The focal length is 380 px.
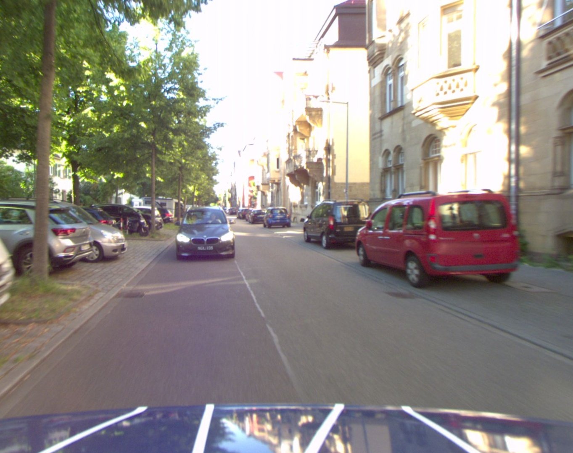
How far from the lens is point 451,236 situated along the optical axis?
7.69m

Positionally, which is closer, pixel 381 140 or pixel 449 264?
pixel 449 264

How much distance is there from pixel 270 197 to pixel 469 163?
37084 mm

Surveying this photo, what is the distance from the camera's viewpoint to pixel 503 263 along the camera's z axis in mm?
7757

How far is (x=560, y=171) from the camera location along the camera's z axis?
991 cm

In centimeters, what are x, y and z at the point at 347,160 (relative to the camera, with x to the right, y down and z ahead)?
(295, -358, 2150)

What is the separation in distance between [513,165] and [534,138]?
2.51 feet

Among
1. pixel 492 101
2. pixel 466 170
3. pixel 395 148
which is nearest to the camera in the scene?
pixel 492 101

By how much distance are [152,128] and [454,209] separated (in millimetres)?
13327

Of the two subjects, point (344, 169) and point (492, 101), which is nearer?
point (492, 101)

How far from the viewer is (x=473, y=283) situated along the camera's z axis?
9194mm

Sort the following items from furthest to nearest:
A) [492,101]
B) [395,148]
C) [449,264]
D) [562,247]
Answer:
1. [395,148]
2. [492,101]
3. [562,247]
4. [449,264]

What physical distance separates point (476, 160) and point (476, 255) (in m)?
6.32

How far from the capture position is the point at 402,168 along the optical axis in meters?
16.4

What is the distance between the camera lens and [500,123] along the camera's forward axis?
11.2 m

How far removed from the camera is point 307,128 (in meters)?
29.0

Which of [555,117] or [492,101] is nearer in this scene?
[555,117]

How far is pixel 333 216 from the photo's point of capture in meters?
14.1

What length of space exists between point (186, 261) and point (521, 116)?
960 centimetres

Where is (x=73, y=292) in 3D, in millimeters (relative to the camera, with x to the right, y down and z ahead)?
(-4077, 1258, 6645)

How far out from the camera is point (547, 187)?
33.4 ft

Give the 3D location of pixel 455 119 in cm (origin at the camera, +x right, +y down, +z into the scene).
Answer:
(484, -324, 1265)

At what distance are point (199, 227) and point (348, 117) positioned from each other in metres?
12.8
